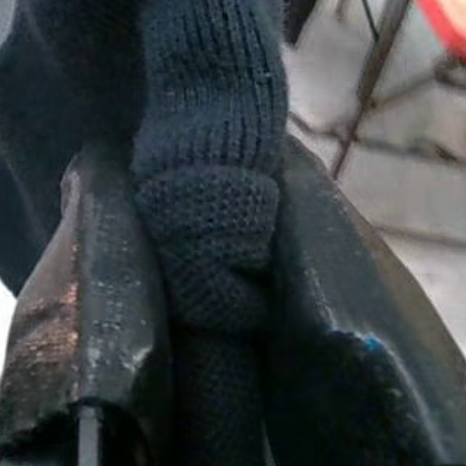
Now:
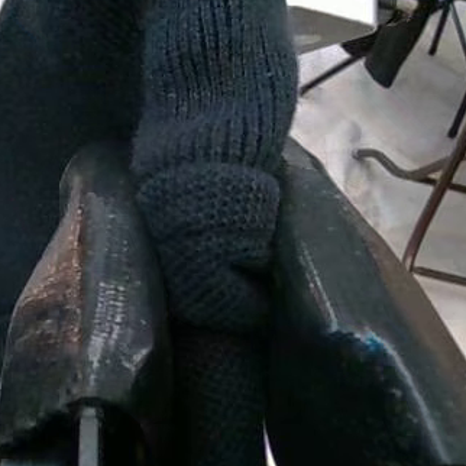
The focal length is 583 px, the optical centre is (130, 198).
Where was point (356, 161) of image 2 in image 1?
hidden
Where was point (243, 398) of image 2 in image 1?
on the gripper
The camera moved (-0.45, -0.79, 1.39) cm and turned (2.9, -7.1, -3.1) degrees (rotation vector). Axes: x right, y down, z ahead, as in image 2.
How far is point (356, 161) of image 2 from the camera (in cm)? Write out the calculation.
Match in image 1: hidden, so can't triangulate
Depth by eye ≈ 128.0 cm
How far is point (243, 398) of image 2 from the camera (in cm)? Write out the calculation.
Match in image 1: it moves with the camera, so can't triangulate
Depth by eye ≈ 6.4 cm
